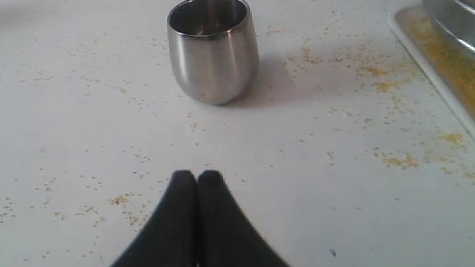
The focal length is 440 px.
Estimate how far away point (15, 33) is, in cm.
53.8
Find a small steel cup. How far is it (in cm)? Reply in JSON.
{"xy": [200, 41], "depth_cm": 32.8}
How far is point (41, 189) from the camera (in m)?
0.328
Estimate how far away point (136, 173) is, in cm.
32.7
